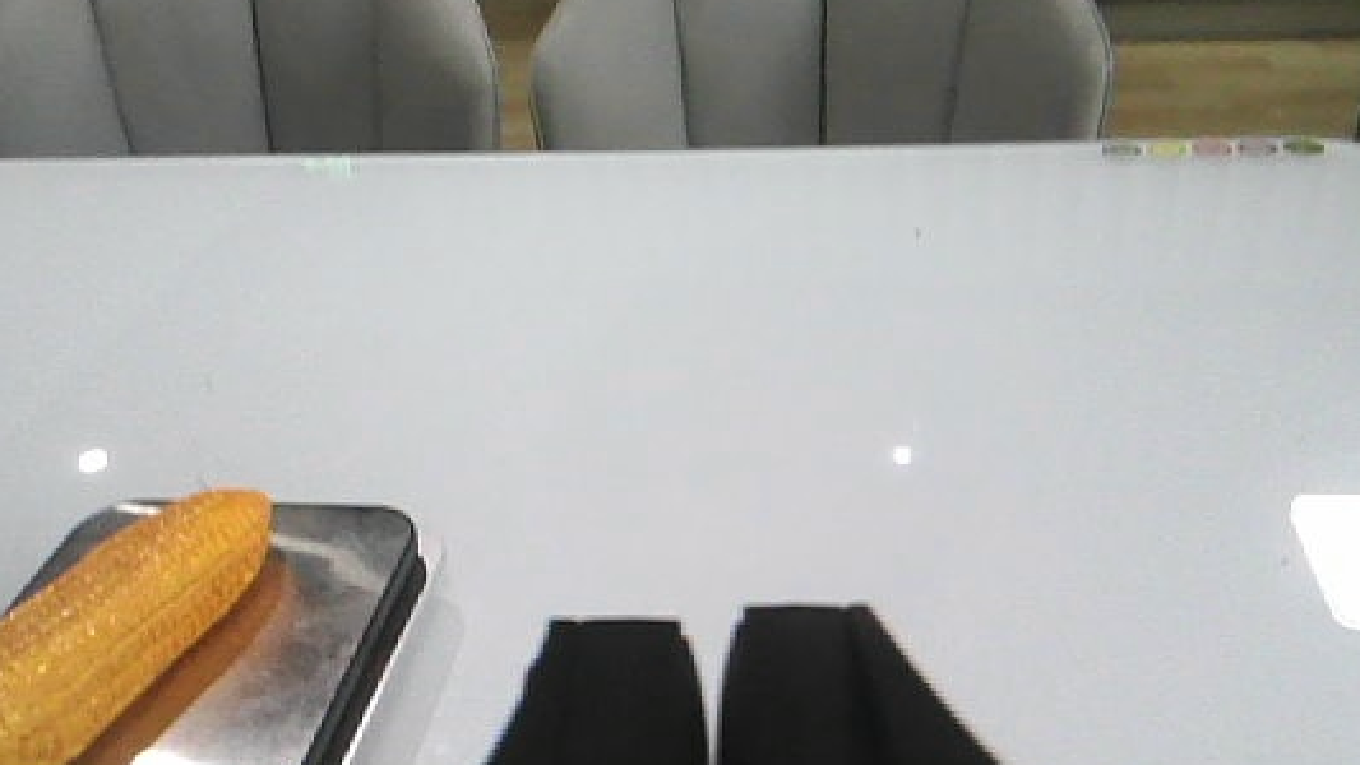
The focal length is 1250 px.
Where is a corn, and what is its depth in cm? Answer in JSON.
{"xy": [34, 689], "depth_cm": 36.8}
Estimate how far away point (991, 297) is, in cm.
66.8
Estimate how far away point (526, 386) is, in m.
0.626
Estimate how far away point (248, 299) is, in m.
0.727
